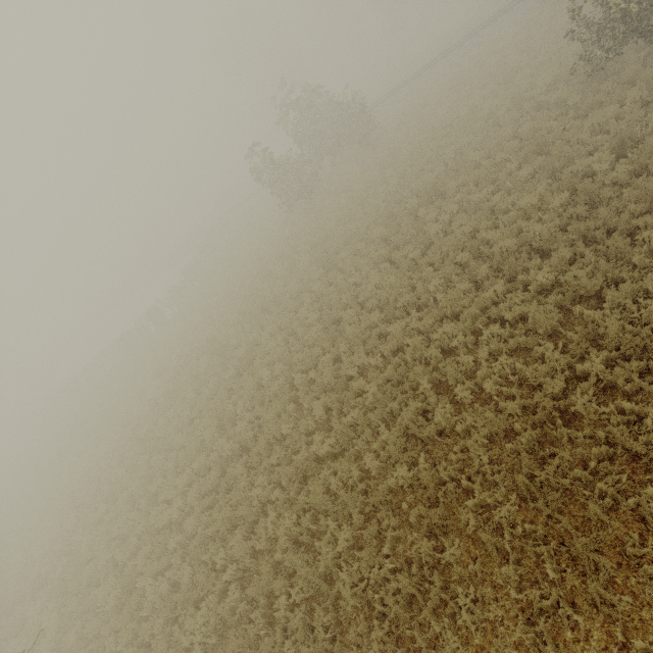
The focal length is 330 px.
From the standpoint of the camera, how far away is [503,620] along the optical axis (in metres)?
4.93

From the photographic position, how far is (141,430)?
1733 centimetres

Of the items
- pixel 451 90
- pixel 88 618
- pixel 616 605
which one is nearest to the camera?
pixel 616 605

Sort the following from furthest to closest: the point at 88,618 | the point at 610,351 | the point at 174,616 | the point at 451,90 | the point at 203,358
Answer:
the point at 451,90 → the point at 203,358 → the point at 88,618 → the point at 174,616 → the point at 610,351

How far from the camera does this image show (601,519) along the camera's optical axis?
17.1 feet

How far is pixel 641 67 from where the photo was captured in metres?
11.5

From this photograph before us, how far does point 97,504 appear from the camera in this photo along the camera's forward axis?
49.1 ft

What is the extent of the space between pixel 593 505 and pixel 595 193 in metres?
8.41

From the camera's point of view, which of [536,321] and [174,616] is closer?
[536,321]

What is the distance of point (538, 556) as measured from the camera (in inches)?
212

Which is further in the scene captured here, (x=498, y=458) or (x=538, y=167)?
(x=538, y=167)

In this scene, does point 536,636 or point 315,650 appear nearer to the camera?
point 536,636

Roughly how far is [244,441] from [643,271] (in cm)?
1208

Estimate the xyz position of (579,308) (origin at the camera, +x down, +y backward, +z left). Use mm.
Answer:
(-410, -7504, -5804)

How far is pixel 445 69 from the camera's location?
87.2ft

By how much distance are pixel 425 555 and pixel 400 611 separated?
1.00 m

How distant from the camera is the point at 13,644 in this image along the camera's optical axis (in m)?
11.8

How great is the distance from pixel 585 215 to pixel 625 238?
114 centimetres

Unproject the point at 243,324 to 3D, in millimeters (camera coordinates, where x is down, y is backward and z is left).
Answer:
(-85, -18031, 4592)

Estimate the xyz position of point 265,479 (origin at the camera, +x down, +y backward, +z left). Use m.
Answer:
(4.63, -9.91, 1.84)

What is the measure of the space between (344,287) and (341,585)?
9915 mm
